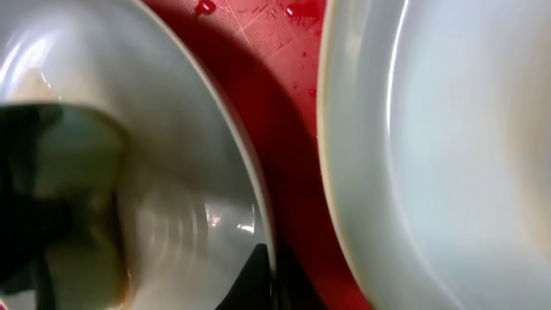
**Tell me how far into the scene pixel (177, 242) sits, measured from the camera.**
11.0 centimetres

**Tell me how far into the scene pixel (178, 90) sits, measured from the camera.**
9.3 centimetres

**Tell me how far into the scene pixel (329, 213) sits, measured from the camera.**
8.9 centimetres

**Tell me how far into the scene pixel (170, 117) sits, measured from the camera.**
9.7 centimetres

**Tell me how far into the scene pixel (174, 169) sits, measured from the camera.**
10.3 centimetres

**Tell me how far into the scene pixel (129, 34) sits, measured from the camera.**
9.5 centimetres

